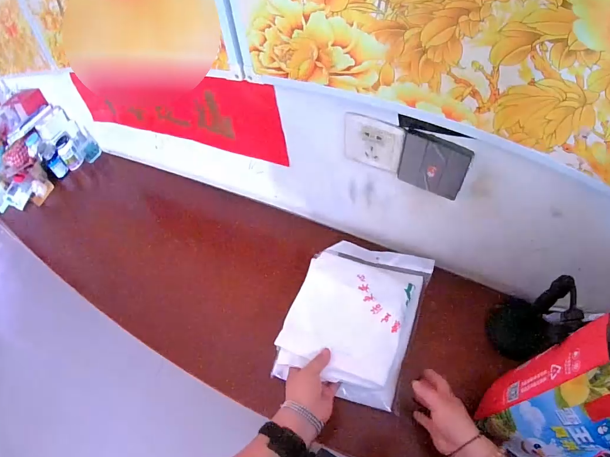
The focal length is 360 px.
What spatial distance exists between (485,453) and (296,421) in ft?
0.779

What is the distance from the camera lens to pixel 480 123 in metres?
0.343

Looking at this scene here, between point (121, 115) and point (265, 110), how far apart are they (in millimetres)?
441

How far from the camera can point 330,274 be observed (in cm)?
58.1

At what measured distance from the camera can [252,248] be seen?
79.0 cm

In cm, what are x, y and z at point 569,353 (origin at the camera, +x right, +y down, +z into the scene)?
(28.2, 12.9, 29.4)

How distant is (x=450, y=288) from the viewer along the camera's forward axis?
0.611m

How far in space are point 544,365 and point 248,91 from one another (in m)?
0.538

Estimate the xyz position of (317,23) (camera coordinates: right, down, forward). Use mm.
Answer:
(4, -221, 343)

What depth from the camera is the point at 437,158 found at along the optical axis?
419 mm

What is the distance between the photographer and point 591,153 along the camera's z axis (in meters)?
0.283

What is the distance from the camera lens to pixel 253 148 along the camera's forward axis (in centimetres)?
61.3

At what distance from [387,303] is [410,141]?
0.820 feet

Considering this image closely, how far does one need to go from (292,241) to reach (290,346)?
294 millimetres

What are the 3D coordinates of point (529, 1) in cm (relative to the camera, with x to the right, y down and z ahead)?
(16.9, -19.8, 21.1)

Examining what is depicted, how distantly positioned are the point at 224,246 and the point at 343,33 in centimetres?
56.8

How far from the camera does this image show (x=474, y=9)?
0.248 m

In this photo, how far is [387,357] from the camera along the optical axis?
493mm
